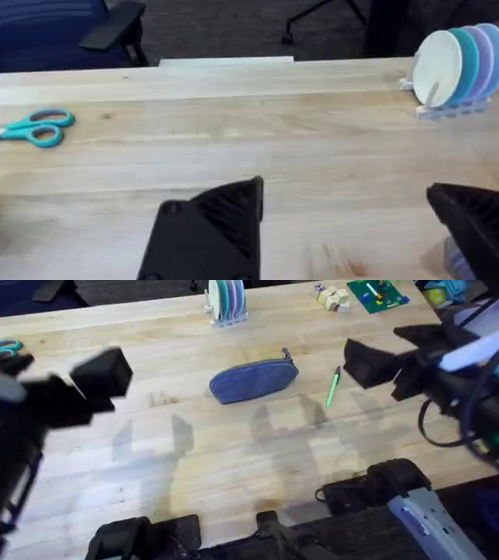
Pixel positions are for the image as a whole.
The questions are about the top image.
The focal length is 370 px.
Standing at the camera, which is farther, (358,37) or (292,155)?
(358,37)

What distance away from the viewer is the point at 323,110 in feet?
2.025

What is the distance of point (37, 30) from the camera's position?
1231 mm

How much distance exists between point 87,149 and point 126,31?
53.0 centimetres

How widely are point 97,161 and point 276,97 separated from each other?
0.305m

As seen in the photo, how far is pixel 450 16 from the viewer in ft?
6.955

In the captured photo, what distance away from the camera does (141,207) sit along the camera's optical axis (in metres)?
0.522

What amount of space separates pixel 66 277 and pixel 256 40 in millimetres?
1804

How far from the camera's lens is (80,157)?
0.583 metres

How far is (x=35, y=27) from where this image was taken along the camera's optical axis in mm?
1224

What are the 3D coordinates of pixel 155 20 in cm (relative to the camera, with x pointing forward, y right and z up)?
(225.5, -55.7, 70.3)

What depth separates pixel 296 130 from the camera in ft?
1.948

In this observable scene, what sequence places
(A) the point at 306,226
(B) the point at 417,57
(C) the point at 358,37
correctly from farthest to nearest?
(C) the point at 358,37 → (B) the point at 417,57 → (A) the point at 306,226

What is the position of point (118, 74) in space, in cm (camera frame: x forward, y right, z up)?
(70.4, -24.2, 12.1)

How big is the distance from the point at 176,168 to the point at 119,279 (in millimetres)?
172

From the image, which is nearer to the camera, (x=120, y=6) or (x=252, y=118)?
(x=252, y=118)

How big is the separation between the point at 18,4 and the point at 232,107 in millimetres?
937

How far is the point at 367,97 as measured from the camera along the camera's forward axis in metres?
0.630

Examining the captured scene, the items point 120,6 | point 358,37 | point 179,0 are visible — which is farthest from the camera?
point 179,0

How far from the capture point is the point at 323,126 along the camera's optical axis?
59.5 centimetres

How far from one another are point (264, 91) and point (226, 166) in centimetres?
16.6

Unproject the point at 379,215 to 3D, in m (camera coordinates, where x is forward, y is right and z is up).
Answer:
(0.495, 0.177, -0.102)

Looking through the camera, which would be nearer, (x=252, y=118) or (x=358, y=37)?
(x=252, y=118)
